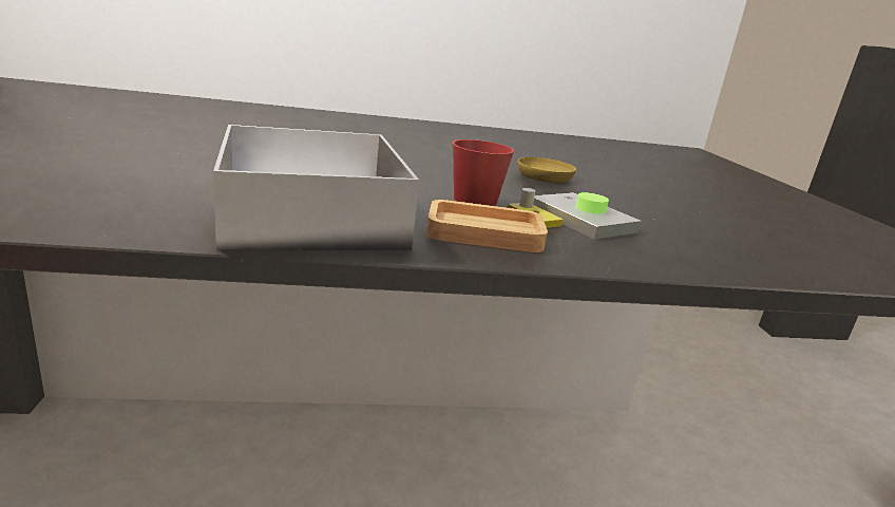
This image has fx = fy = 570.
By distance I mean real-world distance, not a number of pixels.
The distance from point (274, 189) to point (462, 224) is 224 millimeters.
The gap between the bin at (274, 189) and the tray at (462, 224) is 30 millimeters.
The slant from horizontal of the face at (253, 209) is 90°.
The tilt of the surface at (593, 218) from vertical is 88°.
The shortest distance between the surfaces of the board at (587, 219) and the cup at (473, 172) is 49 millimeters.
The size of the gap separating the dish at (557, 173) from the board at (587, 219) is 117 millimeters.
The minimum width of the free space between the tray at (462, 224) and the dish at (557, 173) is 270 millimeters.
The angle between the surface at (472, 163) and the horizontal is 81°.
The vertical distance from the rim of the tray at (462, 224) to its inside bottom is 14 millimeters.
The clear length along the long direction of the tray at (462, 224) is 131 millimeters.
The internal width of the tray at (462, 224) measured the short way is 78 millimeters.
